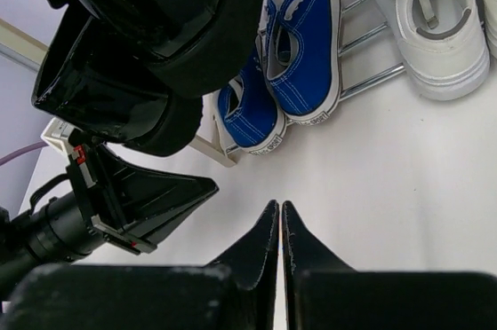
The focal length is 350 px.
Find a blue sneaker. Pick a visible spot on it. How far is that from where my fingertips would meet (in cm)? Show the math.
Where the fingertips would meet: at (279, 209), depth ~ 14.9 cm
Blue sneaker: at (303, 3), depth ~ 39.5 cm
Ahead = object depth - fingertip depth = 39.5 - 14.9 = 24.6 cm
Right of the fingertips ~ 2.3 cm
Down from the fingertips ~ -20.5 cm
Distance = sqrt(ahead**2 + right**2 + down**2) = sqrt(24.6**2 + 2.3**2 + (-20.5)**2) = 32.1 cm
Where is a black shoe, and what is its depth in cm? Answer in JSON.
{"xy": [92, 83], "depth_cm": 20.7}
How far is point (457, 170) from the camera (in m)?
0.307
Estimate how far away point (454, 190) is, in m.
0.303
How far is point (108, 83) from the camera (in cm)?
21.3
